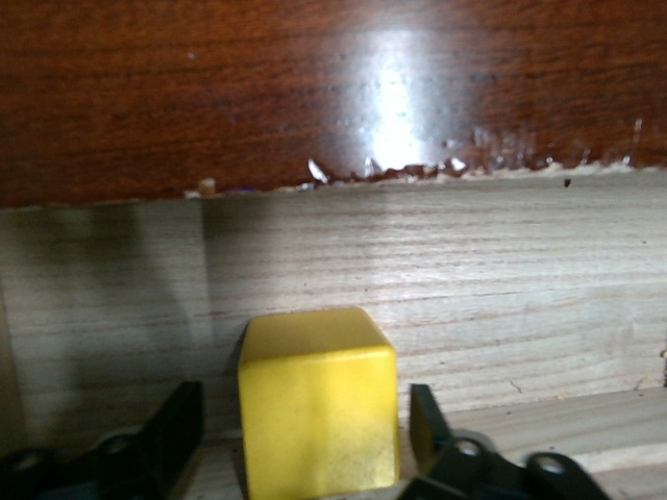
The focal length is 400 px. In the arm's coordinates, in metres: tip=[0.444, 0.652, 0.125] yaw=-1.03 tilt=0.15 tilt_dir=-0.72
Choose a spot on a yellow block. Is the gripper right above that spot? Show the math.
Yellow block: at (316, 370)
Going straight down, the gripper lands at: (309, 398)
Error right in the picture ≈ 0.000 m
Error up in the picture ≈ 0.026 m
Picture right, in the arm's axes = (cos(yaw), sin(yaw)) = (cos(-1.03), sin(-1.03)) = (0.515, -0.857)
Picture up, in the arm's axes = (-sin(yaw), cos(yaw)) = (0.857, 0.515)
Move = error right * picture right + error up * picture up = 0.000 * (0.515, -0.857) + 0.026 * (0.857, 0.515) = (0.022, 0.013) m
New position = tip + move = (0.444, 0.652) + (0.022, 0.013) = (0.466, 0.665) m
Length of the move = sqrt(0.022^2 + 0.013^2) = 0.026 m
Lined up (within 0.02 m)? 0.026 >= 0.02, so no
